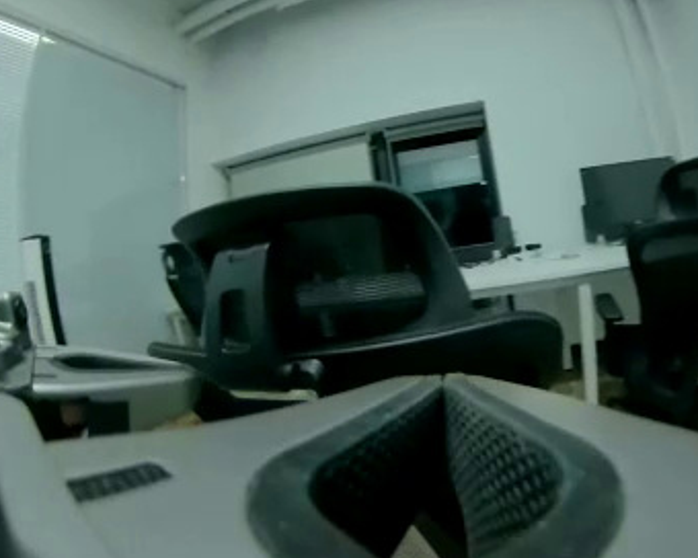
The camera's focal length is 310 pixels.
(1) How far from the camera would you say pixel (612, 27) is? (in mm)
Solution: 1179 millimeters
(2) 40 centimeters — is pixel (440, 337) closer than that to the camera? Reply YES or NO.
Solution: YES
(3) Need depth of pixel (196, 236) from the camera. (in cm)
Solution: 31.0 centimeters
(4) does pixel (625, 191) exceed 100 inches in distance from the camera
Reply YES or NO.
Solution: NO
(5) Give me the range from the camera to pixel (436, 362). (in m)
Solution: 0.239 meters
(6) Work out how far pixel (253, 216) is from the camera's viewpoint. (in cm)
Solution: 28.2 centimeters
